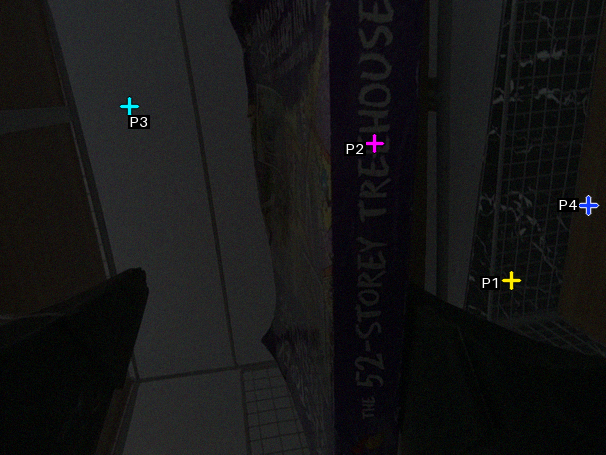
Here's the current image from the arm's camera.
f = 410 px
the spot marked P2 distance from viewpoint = 8 cm.
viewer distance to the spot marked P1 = 48 cm.
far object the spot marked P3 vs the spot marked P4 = The spot marked P3.
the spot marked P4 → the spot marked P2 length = 35 cm.
